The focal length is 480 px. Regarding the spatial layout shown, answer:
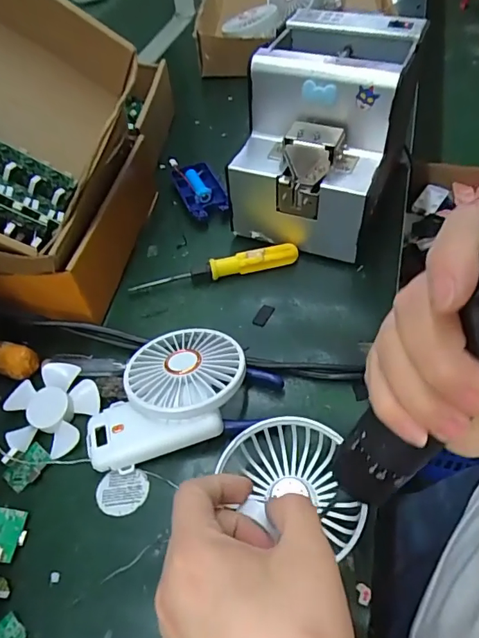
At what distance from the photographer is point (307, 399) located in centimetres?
35.6

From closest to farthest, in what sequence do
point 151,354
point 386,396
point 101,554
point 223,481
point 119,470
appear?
point 386,396 → point 223,481 → point 101,554 → point 119,470 → point 151,354

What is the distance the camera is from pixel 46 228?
1.150 ft

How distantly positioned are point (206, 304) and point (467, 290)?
0.925ft

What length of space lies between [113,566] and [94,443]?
79 mm

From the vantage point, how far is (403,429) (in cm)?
19.4

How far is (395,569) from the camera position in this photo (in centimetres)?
38.4

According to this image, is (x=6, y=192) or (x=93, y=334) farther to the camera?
(x=93, y=334)

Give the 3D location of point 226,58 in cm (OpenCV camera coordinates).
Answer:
(-1.8, -36.9, 67.2)

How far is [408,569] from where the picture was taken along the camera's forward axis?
15.03 inches

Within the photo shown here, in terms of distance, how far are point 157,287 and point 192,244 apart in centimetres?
6.8

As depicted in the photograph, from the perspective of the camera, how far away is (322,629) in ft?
0.628

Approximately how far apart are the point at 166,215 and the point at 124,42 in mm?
167

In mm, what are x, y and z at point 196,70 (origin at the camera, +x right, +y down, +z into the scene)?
(-63, -364, 698)

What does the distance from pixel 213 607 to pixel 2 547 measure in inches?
6.49

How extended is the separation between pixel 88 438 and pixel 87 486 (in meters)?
0.032

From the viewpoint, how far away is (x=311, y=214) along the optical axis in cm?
41.2

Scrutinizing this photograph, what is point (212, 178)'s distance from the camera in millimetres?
513

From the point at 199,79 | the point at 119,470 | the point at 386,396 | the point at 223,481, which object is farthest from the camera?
the point at 199,79

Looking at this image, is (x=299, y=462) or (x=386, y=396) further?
(x=299, y=462)

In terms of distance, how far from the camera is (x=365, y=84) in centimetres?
37.2

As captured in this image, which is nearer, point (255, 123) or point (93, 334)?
point (93, 334)

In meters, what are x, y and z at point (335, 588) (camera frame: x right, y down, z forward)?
(0.041, 0.114, 0.202)
